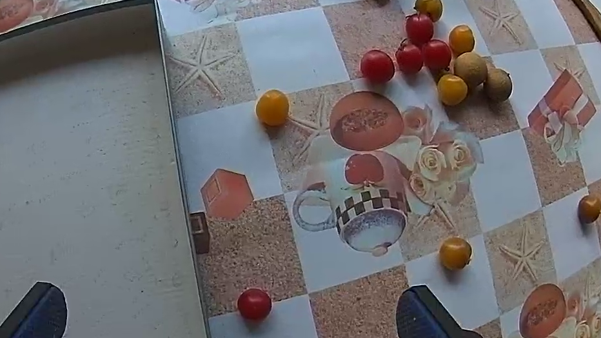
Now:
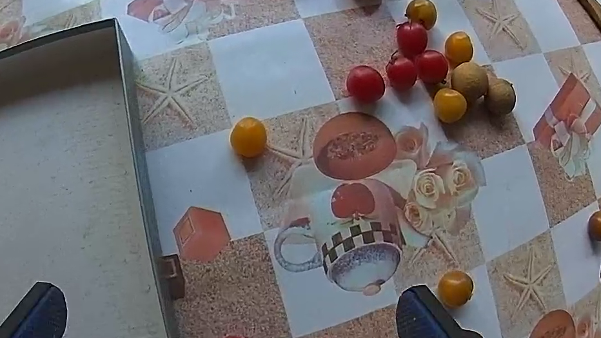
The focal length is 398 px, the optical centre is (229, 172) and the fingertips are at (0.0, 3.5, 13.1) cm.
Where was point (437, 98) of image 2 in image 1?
[441, 83]
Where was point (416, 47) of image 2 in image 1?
[423, 37]
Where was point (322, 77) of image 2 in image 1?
[339, 59]
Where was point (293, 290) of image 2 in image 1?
[308, 248]
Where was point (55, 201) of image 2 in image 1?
[89, 161]
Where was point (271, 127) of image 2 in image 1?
[292, 100]
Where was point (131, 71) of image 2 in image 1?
[165, 44]
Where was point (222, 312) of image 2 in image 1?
[244, 267]
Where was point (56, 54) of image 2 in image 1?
[92, 27]
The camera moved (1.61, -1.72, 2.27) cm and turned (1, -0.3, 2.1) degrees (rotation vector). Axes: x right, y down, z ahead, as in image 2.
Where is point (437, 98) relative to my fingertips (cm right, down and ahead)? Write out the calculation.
Match in image 1: (441, 83)
Lens distortion: too large to triangulate
Depth ≈ 22.4 cm
Right of the camera ≈ 13.2 cm
Down from the camera ≈ -4.7 cm
From the fingertips = (right, down, depth) - fingertips = (13.2, -4.7, 22.4) - (0.0, 3.5, 13.1) = (13.2, -8.2, 9.3) cm
Between the fingers? no
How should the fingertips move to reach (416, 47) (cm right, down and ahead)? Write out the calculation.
Match in image 1: (423, 37)
Lens distortion: too large to triangulate
Depth ≈ 23.0 cm
Right of the camera ≈ 12.2 cm
Down from the camera ≈ -8.1 cm
From the fingertips = (right, down, depth) - fingertips = (12.2, -8.1, 23.0) - (0.0, 3.5, 13.1) = (12.2, -11.6, 9.9) cm
Between the fingers? no
